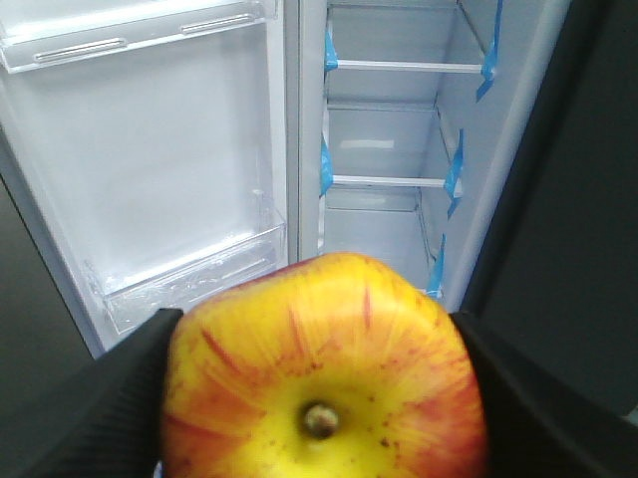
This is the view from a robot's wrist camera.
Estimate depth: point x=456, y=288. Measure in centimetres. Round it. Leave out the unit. 109
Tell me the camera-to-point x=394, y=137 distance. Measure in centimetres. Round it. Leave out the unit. 135
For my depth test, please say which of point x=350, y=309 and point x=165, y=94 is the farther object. point x=165, y=94
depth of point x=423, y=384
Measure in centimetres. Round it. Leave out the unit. 9
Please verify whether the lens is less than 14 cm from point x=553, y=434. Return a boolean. true
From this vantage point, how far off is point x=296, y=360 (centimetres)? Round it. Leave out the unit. 9
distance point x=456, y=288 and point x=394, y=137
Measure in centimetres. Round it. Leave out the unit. 47
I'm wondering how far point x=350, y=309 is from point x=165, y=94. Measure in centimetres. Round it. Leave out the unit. 56
